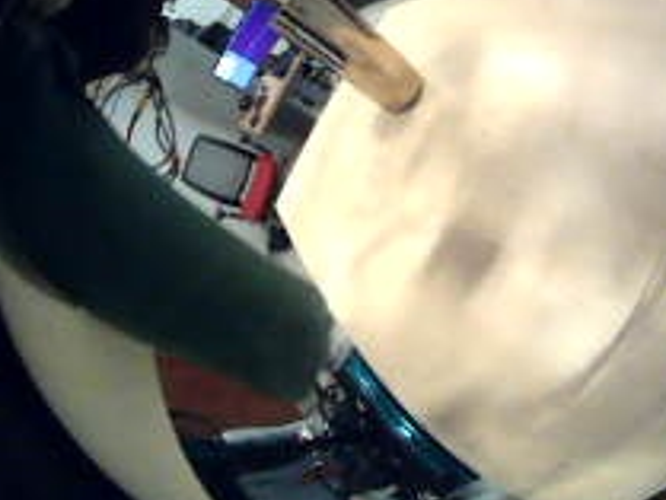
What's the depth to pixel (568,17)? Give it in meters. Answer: approx. 0.11 meters
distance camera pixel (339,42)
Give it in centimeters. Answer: approx. 26 centimeters
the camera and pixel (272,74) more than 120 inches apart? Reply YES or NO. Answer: NO
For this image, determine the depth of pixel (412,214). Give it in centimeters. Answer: approx. 34 centimeters
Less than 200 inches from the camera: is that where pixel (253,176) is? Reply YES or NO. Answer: YES
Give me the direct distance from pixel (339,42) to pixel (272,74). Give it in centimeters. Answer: approx. 155 centimeters
